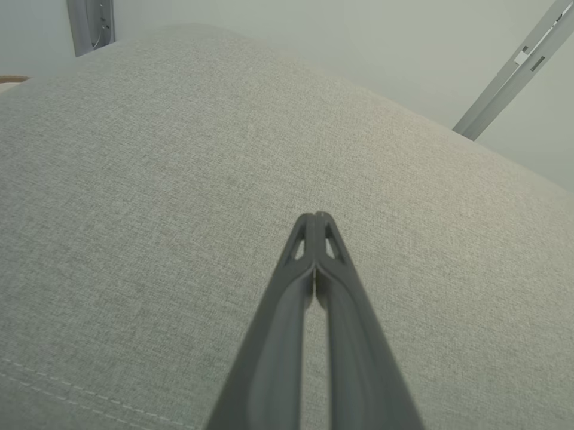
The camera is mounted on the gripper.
Estimate how far from the lens the spot at (365, 137) is. Use centimeters. No need to be exact. Return JSON. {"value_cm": 32}
whether the spot at (393, 174) is farther from the viewer than the spot at (113, 152)
Return JSON. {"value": true}
How far from the camera would you say the spot at (161, 267) is (centimeters)? No need to be exact. Return JSON. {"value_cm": 18}
Guess how far the spot at (198, 267) is from the lens. Use centimeters. No need to be exact. Return JSON. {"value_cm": 18}
Judge whether the spot at (454, 215) lies more than 20 centimeters away from the camera. Return JSON. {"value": true}
The spot at (143, 179) closer than 9.6 centimeters to the lens? Return JSON. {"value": false}
Let me check the distance from the spot at (113, 152) to the spot at (454, 215). Use centimeters. No need to be exact. Return JSON. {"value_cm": 30}
